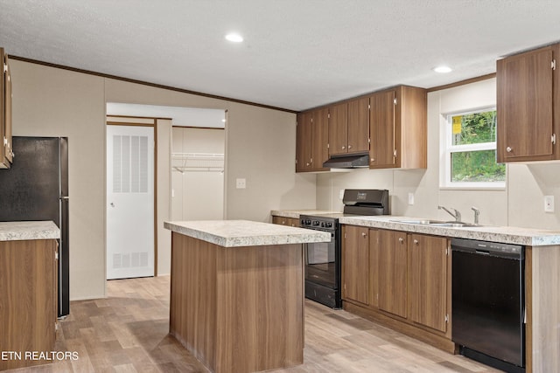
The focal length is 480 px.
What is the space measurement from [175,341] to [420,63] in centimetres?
287

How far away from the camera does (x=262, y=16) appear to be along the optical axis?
3.04 meters

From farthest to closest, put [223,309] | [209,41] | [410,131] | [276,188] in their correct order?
[276,188] > [410,131] > [209,41] > [223,309]

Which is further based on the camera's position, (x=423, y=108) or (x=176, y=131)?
(x=176, y=131)

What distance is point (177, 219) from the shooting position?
279 inches

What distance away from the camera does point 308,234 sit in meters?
2.96

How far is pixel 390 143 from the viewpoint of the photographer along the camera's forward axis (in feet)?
14.8

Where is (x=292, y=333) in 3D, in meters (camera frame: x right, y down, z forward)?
(0.08, 0.95, 3.09)

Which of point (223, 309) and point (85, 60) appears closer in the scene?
point (223, 309)

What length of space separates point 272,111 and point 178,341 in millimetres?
3232

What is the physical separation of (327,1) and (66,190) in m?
2.85

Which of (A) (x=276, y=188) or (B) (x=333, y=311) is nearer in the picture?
(B) (x=333, y=311)

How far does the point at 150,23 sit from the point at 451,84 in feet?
8.60

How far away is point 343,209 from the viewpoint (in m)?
5.67

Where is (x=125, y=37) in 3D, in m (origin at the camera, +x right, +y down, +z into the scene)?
(-1.21, -1.16, 3.75)

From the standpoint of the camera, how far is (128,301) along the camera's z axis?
4.96m

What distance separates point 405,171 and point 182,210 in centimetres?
360

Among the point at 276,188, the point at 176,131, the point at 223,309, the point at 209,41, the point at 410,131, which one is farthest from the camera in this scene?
the point at 176,131

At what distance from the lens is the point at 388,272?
13.3 feet

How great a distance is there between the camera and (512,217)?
12.2 ft

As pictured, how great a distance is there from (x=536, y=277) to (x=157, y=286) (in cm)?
427

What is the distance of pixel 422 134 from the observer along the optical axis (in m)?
4.54

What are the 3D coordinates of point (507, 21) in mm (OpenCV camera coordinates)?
(1332, -970, 2816)
